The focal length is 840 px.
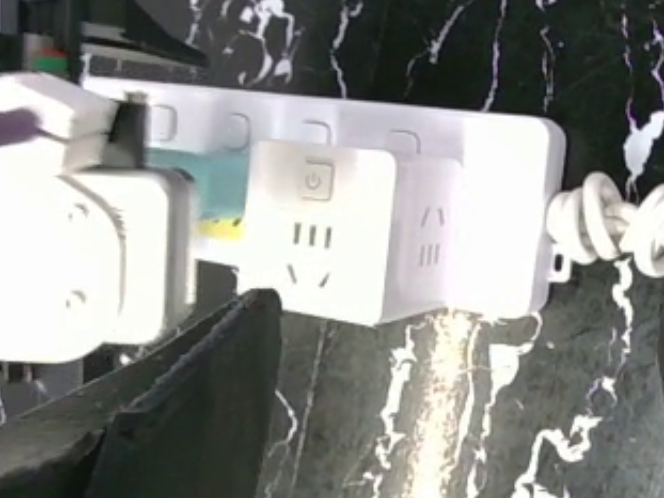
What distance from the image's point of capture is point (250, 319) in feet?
0.447

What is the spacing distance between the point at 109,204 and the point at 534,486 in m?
0.229

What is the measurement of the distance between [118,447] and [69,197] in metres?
0.120

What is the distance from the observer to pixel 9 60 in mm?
242

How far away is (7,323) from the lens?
209 millimetres

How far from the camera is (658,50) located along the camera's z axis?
31.1 centimetres

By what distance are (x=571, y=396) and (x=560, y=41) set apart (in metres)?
0.147

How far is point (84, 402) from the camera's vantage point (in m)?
0.102

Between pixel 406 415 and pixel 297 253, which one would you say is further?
pixel 406 415

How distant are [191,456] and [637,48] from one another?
0.269m

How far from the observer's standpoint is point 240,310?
0.450 feet

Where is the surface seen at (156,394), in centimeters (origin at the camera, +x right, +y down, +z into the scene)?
(-2.0, 1.7, 10.3)

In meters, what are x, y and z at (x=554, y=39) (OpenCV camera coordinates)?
(0.091, -0.087, 0.333)

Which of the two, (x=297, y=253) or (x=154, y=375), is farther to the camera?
(x=297, y=253)

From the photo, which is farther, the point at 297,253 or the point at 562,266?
the point at 562,266

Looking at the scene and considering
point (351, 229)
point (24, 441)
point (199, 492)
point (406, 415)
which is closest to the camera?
point (24, 441)

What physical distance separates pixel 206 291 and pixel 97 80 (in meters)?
0.116

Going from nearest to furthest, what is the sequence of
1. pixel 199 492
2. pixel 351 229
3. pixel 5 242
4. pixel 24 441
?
pixel 24 441 → pixel 199 492 → pixel 5 242 → pixel 351 229

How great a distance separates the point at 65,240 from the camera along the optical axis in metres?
0.201

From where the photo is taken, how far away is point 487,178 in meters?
0.320

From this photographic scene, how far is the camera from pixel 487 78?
13.76 inches

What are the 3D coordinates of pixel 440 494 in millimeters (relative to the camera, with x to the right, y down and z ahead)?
(49, 108, 372)

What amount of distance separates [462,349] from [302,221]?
0.355ft
